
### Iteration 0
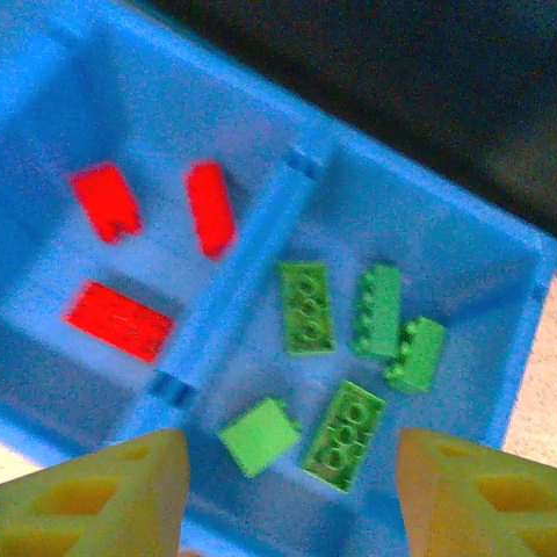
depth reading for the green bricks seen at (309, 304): 0.318 m

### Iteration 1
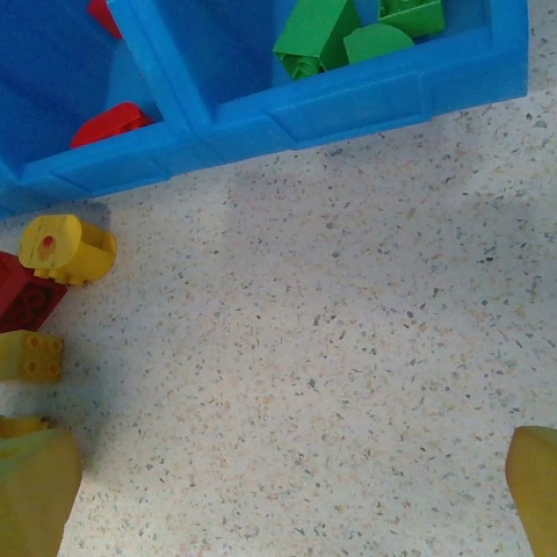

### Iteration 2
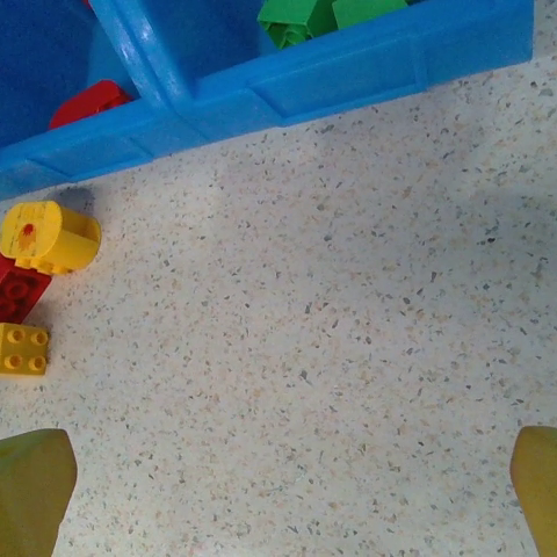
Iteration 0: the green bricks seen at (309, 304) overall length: 0.066 m
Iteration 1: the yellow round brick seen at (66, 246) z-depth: 0.293 m
